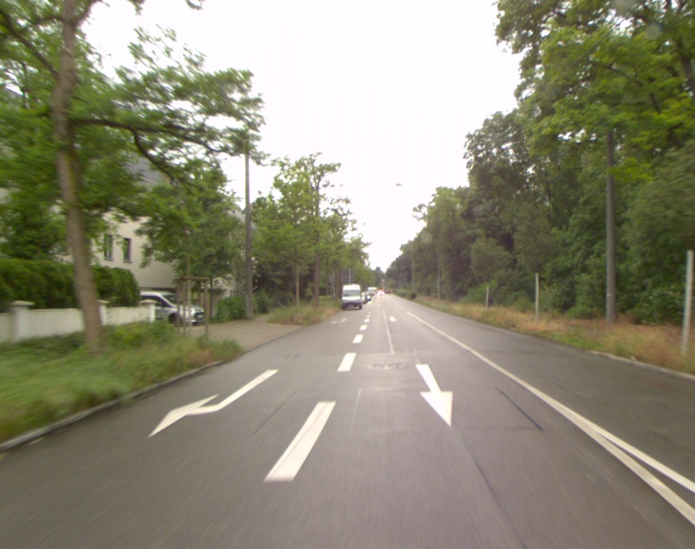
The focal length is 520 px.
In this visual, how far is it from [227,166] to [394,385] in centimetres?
624

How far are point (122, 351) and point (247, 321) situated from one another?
19.6 m

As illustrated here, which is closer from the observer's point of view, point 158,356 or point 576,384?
point 576,384

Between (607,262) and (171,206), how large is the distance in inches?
879

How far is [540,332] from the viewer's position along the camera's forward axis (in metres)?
18.0

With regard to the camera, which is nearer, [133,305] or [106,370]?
[106,370]

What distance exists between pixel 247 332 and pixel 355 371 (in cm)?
1246

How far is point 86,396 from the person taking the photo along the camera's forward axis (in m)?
7.25

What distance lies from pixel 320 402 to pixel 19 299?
32.7ft

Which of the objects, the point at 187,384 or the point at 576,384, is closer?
the point at 576,384

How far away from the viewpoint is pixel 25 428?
626 cm

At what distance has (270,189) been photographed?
3088 cm

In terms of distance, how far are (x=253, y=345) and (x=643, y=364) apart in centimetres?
1179

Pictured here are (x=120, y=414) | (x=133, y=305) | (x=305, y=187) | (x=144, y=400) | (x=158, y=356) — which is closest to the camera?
(x=120, y=414)

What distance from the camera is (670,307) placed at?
65.7ft

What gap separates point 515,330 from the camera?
69.2 ft

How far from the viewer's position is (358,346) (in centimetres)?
1587

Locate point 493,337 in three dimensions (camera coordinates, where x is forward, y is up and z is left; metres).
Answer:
(18.10, -2.26, -5.32)

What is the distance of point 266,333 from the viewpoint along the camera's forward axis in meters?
22.2

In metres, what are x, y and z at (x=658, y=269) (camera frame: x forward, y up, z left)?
(24.73, 0.28, -15.83)

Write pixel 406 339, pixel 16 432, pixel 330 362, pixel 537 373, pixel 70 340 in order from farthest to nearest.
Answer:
1. pixel 406 339
2. pixel 70 340
3. pixel 330 362
4. pixel 537 373
5. pixel 16 432

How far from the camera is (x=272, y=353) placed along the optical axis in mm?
15266

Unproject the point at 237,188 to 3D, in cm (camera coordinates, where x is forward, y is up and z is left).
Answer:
(6241, 985, 1223)
